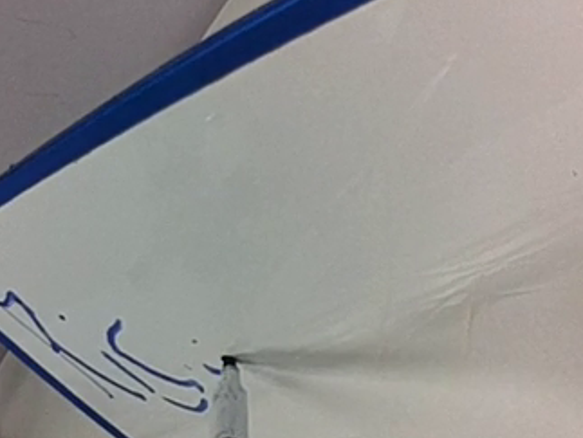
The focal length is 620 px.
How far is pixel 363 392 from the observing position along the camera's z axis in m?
0.14

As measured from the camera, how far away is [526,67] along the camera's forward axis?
76 mm

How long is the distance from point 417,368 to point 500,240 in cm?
4.4

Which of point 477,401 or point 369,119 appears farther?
point 477,401

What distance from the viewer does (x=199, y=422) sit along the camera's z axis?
7.29 inches

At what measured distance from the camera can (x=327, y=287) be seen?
0.395 feet

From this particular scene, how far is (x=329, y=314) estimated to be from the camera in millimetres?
127

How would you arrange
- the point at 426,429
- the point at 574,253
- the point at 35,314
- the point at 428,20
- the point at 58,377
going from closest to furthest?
the point at 428,20
the point at 574,253
the point at 426,429
the point at 35,314
the point at 58,377

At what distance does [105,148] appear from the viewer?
0.11 meters

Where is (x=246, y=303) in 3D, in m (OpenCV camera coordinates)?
(-0.010, 0.018, 0.133)

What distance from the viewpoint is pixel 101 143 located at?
0.11 metres

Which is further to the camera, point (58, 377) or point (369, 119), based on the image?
point (58, 377)

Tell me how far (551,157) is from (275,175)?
0.146 ft

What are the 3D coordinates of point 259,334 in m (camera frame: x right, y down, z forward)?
(-0.007, 0.026, 0.140)

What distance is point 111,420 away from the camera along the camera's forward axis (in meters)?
0.21

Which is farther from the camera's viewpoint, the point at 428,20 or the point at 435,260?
the point at 435,260

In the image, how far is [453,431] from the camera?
0.14 metres

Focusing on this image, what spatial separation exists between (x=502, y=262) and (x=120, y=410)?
149 mm

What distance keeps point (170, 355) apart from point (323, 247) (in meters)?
0.07

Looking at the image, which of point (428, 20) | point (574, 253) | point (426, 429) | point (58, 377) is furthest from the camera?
point (58, 377)

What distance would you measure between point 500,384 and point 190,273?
0.07 metres

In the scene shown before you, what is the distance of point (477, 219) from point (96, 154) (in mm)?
70

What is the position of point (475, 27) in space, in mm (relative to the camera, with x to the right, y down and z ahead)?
(23, -24, 74)
